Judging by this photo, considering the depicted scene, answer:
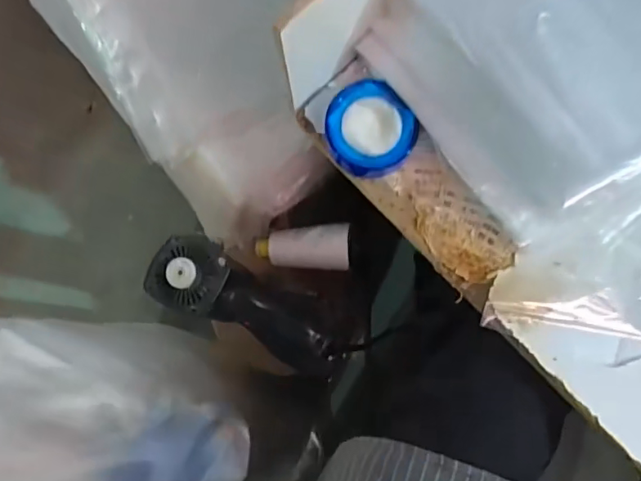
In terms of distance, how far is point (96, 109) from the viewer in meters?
0.969

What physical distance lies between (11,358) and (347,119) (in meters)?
0.367

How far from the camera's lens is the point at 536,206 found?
1.227 feet

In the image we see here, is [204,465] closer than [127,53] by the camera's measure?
Yes

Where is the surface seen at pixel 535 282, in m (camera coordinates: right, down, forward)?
(0.160, 0.031, 0.397)

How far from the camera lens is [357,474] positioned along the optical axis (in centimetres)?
42.5

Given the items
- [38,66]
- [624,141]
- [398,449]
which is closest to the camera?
[624,141]

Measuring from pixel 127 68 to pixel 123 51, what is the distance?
20mm

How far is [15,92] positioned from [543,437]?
99.6 cm

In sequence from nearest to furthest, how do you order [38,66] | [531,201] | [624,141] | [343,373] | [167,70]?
[624,141]
[531,201]
[167,70]
[343,373]
[38,66]

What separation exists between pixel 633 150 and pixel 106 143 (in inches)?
33.64

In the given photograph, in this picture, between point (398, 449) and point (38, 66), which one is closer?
point (398, 449)

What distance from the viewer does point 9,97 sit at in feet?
3.180

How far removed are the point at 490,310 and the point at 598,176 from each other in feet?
0.400

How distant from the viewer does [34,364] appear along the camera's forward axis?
1.633 ft

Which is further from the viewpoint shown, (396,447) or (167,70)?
(167,70)

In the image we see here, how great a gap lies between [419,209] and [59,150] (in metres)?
0.773

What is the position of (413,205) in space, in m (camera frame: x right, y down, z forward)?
(0.072, -0.027, 0.414)

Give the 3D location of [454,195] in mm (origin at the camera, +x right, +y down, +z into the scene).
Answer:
(104, -35, 415)

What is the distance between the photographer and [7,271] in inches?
36.15

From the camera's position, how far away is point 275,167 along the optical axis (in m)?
0.580

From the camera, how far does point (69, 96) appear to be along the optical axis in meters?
0.968

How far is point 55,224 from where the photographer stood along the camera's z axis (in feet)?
3.048
